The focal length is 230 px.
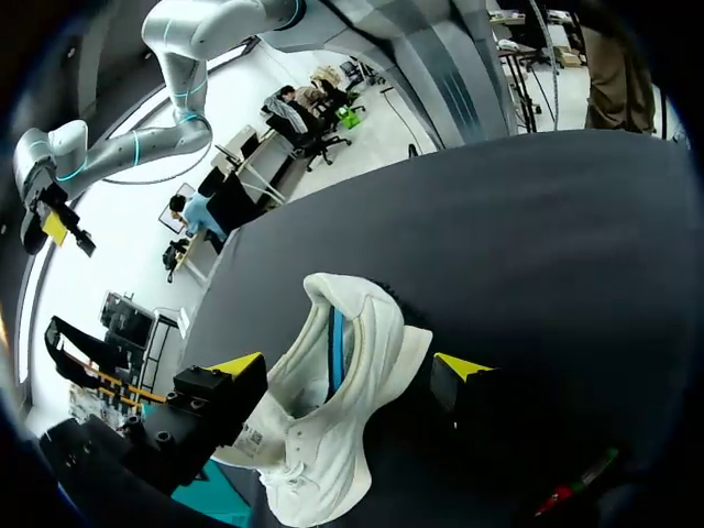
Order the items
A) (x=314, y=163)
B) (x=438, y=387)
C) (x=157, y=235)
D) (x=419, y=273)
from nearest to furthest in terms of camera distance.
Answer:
(x=438, y=387)
(x=419, y=273)
(x=157, y=235)
(x=314, y=163)

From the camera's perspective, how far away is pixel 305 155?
10.632ft

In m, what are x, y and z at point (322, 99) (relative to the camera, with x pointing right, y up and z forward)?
(-0.414, 2.602, 2.844)

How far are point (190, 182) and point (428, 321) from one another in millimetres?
3299

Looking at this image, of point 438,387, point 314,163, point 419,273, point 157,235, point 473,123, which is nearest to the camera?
point 438,387

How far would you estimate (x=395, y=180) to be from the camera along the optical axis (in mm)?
371

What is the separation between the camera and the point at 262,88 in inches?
120.57

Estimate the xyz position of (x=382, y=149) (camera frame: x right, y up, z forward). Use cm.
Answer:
(32.2, 120.7, 208.9)

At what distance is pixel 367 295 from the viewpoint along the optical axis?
165mm

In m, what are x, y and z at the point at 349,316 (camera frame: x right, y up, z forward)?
(0.000, -0.031, 0.155)

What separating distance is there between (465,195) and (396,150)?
77.47 inches

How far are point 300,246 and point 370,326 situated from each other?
0.320 metres

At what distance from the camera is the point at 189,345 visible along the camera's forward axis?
0.610 m

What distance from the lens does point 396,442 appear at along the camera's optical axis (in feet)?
0.564

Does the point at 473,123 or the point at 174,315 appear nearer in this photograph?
the point at 473,123

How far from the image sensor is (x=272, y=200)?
3.084 m

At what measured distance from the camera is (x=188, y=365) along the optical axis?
0.548m

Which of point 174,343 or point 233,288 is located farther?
point 174,343

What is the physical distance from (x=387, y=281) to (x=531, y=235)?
0.587 ft

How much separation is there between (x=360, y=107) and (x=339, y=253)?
3729 mm

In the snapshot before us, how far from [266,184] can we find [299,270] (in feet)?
9.806

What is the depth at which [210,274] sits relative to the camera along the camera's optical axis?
2.591 feet

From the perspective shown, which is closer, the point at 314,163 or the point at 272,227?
the point at 272,227
